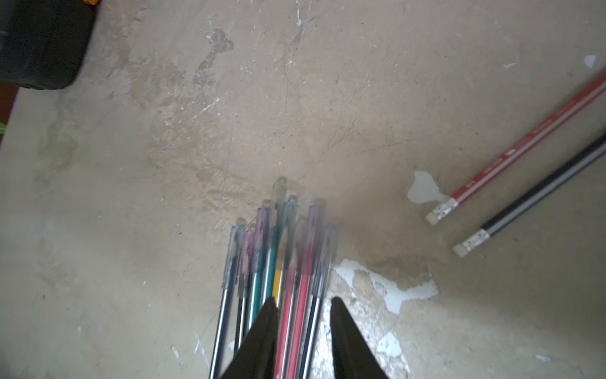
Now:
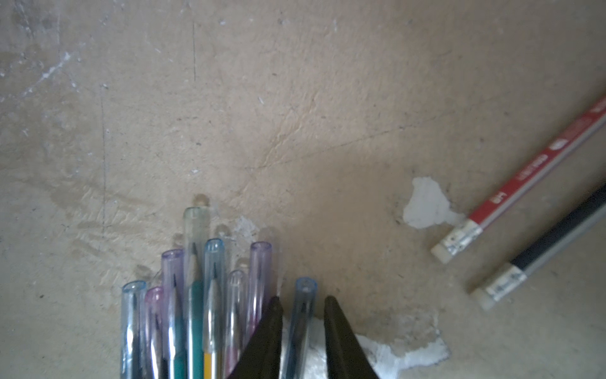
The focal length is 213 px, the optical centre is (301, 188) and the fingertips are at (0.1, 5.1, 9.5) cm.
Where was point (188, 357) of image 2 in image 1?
[266, 273]
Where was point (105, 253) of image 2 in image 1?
[221, 209]
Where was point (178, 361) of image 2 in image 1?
[258, 276]
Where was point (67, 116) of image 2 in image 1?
[212, 130]
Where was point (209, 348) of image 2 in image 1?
[280, 267]
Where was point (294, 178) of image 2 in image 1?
[338, 169]
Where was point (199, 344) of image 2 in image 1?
[273, 264]
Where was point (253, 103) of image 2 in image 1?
[317, 125]
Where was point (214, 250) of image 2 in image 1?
[288, 208]
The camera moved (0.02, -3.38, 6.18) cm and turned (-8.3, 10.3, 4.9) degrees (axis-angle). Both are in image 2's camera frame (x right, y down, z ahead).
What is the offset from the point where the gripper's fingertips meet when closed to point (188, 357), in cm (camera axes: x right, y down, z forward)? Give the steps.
Match in image 1: (266, 273)
Lens distortion: small
Without the rotation = (266, 273) rotated by (8.3, -10.3, -4.9) degrees = (234, 246)
Disparity in y = 246 − 357 = -111 px
Pixels from centre = 246 − 188 = 58 px
Depth = (focal length × move down − pixels from centre × move ahead) ÷ disparity = (213 × (-3.38) − 58 × 6.18) ÷ (-111) = (-719.94 − 358.44) ÷ (-111) = -1078.38 ÷ (-111) = 9.7 cm
Right of the camera ≈ -5.2 cm
Down from the camera ≈ 7.2 cm
From the fingertips = (right, down, depth) − fingertips = (-5.2, 7.2, 9.7) − (0.1, 5.1, 9.5) = (-5.3, 2.1, 0.2) cm
Between the fingers? no
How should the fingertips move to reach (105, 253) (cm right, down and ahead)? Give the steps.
Match in image 1: (221, 209)
Lens distortion: small
Without the rotation = (221, 209) rotated by (8.3, -10.3, -4.9) degrees = (175, 188)
Disparity in x = 175 − 105 = 70 px
Pixels from centre = 175 − 301 = -126 px
Depth = (focal length × move right − pixels from centre × move ahead) ÷ disparity = (213 × 0.02 − (-126) × 6.18) ÷ 70 = (4.26 − (-778.68)) ÷ 70 = 782.94 ÷ 70 = 11.2 cm
Right of the camera ≈ -10.4 cm
Down from the camera ≈ 3.2 cm
From the fingertips = (right, down, depth) − fingertips = (-10.4, 3.2, 11.2) − (0.1, 5.1, 9.5) = (-10.5, -1.9, 1.7) cm
Between the fingers? no
